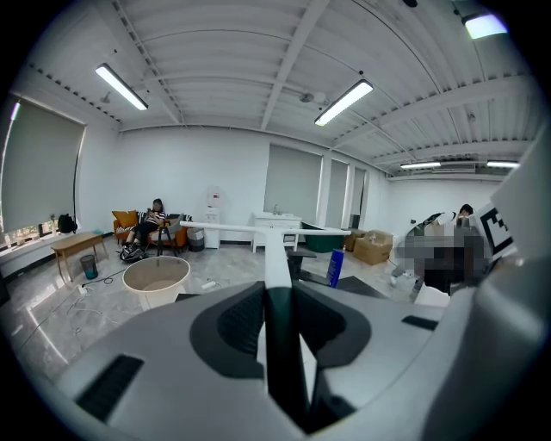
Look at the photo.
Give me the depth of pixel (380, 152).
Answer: 285.7cm.
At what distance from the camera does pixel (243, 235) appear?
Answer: The depth is 293.9cm.
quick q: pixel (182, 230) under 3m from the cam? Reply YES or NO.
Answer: YES.
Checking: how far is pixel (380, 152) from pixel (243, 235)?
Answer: My estimate is 437.1cm.
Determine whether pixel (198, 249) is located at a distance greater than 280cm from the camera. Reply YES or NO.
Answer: NO.
